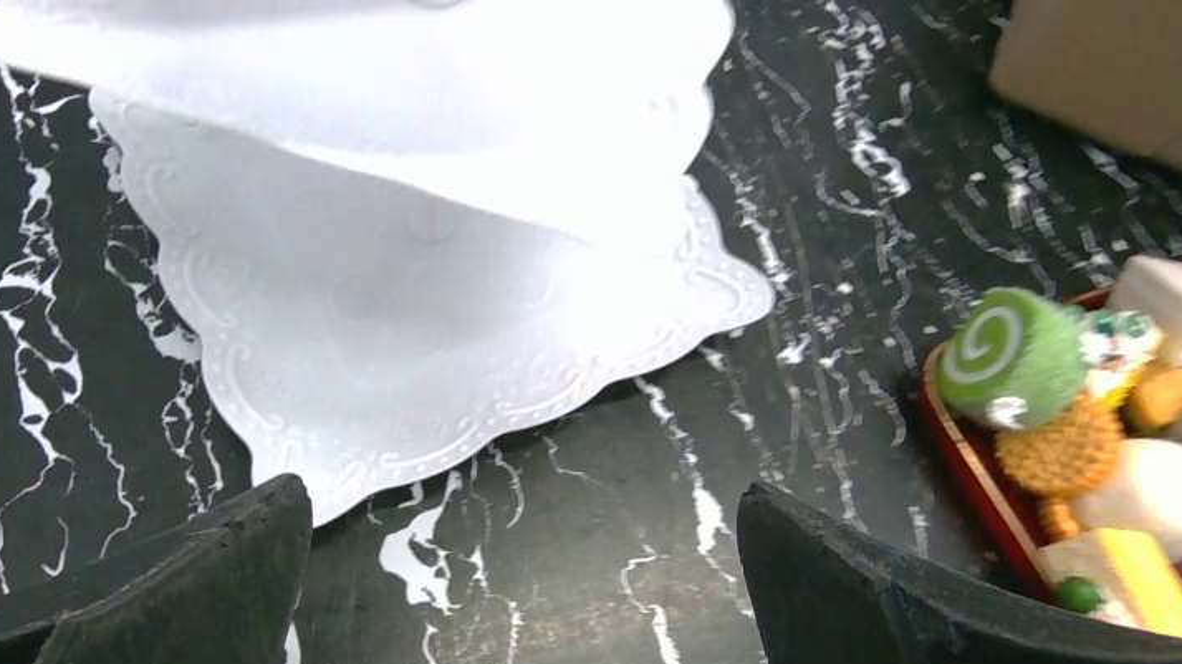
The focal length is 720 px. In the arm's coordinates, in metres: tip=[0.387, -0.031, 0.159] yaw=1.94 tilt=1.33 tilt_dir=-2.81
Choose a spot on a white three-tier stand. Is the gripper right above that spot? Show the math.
White three-tier stand: at (338, 202)
Going straight down, the gripper lands at: (472, 612)
Gap right in the picture ≈ -0.074 m
Gap up in the picture ≈ 0.195 m
Picture right, in the arm's axes = (cos(yaw), sin(yaw)) = (cos(1.94), sin(1.94)) = (-0.361, 0.933)
Picture up, in the arm's axes = (-sin(yaw), cos(yaw)) = (-0.933, -0.361)
Move = gap right × picture right + gap up × picture up = -0.074 × (-0.361, 0.933) + 0.195 × (-0.933, -0.361) = (-0.155, -0.139) m
Goal = tip + move = (0.387, -0.031) + (-0.155, -0.139) = (0.232, -0.170) m
Distance to move = √((-0.155)² + (-0.139)²) = 0.208 m
Lined up (within 0.02 m)? 0.208 ≥ 0.02, so no
